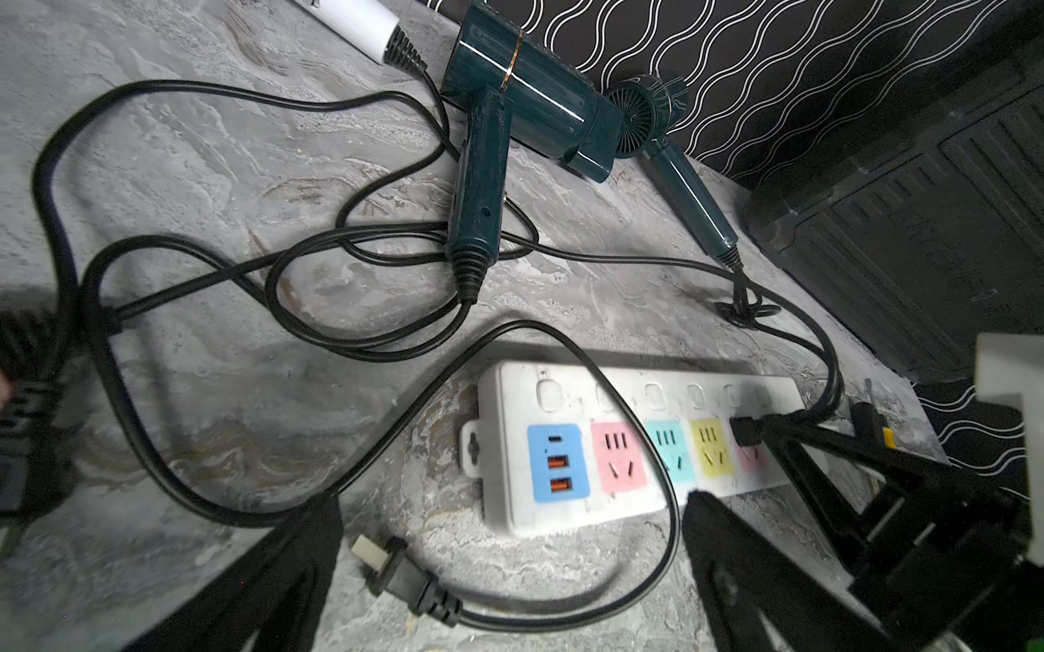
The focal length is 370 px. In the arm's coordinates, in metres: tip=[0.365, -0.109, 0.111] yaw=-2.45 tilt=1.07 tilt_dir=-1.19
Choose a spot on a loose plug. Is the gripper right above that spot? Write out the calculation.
Loose plug: at (395, 571)
Spot straight below the gripper: (411, 522)
Gap right in the image: about -0.011 m
Gap up in the image: about -0.016 m
Image right, in the arm's axes = (cos(yaw), sin(yaw)) = (cos(-2.45), sin(-2.45)) = (-0.770, -0.638)
Image up, in the arm's axes = (-sin(yaw), cos(yaw)) = (0.638, -0.770)
Move = gap right * image right + gap up * image up = -0.011 * (-0.770, -0.638) + (-0.016) * (0.638, -0.770) = (-0.002, 0.019) m
Goal = tip + move = (0.365, -0.109) + (-0.002, 0.019) = (0.363, -0.090) m
Distance to move = sqrt((-0.002)^2 + 0.019^2) = 0.019 m
Lined up (within 0.02 m)? 0.019 < 0.02, so yes
